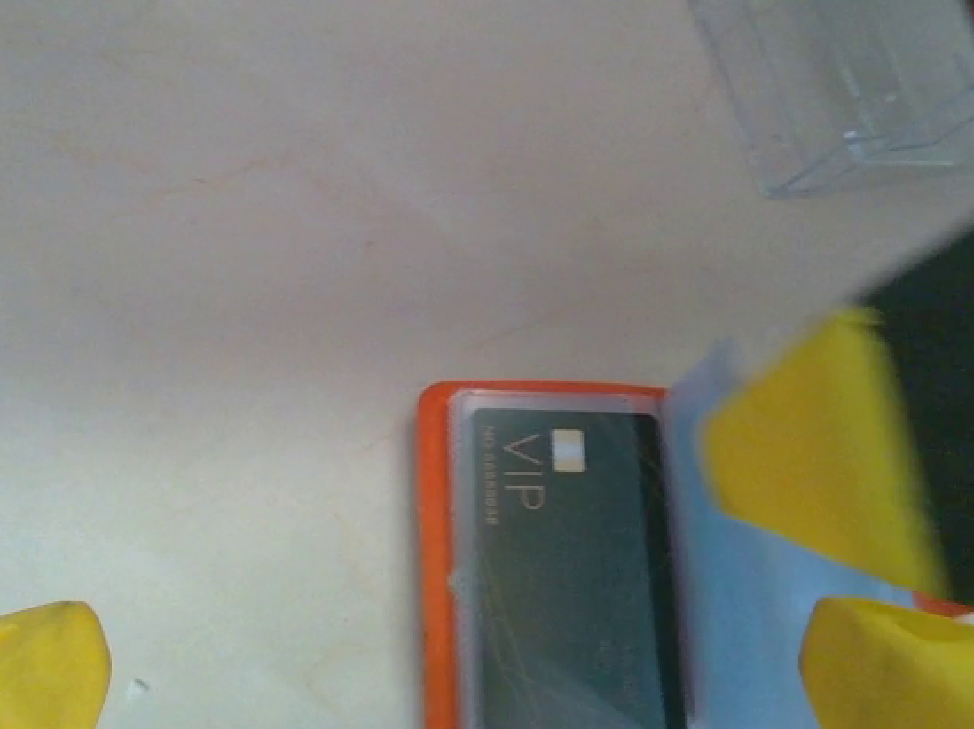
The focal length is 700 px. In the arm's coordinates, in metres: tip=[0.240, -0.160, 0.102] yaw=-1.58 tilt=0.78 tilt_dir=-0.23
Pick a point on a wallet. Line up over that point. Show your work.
Wallet: pixel (437, 573)
Going straight down, the gripper lands at: (380, 618)
Error right in the picture ≈ 0.015 m
Error up in the picture ≈ 0.011 m
Picture right, in the arm's axes = (cos(yaw), sin(yaw)) = (cos(-1.58), sin(-1.58)) = (-0.009, -1.000)
Picture up, in the arm's axes = (-sin(yaw), cos(yaw)) = (1.000, -0.009)
Move = error right × picture right + error up × picture up = 0.015 × (-0.009, -1.000) + 0.011 × (1.000, -0.009) = (0.011, -0.015) m
Goal = tip + move = (0.240, -0.160) + (0.011, -0.015) = (0.251, -0.175) m
Length of the move = √(0.011² + (-0.015)²) = 0.019 m
Lined up already (within 0.02 m)? 0.019 < 0.02, so yes
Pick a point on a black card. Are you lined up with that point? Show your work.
Black card: pixel (573, 611)
Going straight down, the gripper lands at: (380, 618)
Error right in the picture ≈ 0.048 m
Error up in the picture ≈ 0.001 m
Picture right, in the arm's axes = (cos(yaw), sin(yaw)) = (cos(-1.58), sin(-1.58)) = (-0.009, -1.000)
Picture up, in the arm's axes = (-sin(yaw), cos(yaw)) = (1.000, -0.009)
Move = error right × picture right + error up × picture up = 0.048 × (-0.009, -1.000) + 0.001 × (1.000, -0.009) = (0.001, -0.048) m
Goal = tip + move = (0.240, -0.160) + (0.001, -0.048) = (0.241, -0.208) m
Length of the move = √(0.001² + (-0.048)²) = 0.048 m
Lined up (within 0.02 m)? 0.048 ≥ 0.02, so no
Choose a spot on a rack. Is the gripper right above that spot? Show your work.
Rack: pixel (848, 77)
Going straight down, the gripper lands at: (380, 618)
Error right in the picture ≈ 0.171 m
Error up in the picture ≈ 0.187 m
Picture right, in the arm's axes = (cos(yaw), sin(yaw)) = (cos(-1.58), sin(-1.58)) = (-0.009, -1.000)
Picture up, in the arm's axes = (-sin(yaw), cos(yaw)) = (1.000, -0.009)
Move = error right × picture right + error up × picture up = 0.171 × (-0.009, -1.000) + 0.187 × (1.000, -0.009) = (0.185, -0.173) m
Goal = tip + move = (0.240, -0.160) + (0.185, -0.173) = (0.425, -0.333) m
Length of the move = √(0.185² + (-0.173)²) = 0.253 m
Lined up (within 0.02 m)? 0.253 ≥ 0.02, so no
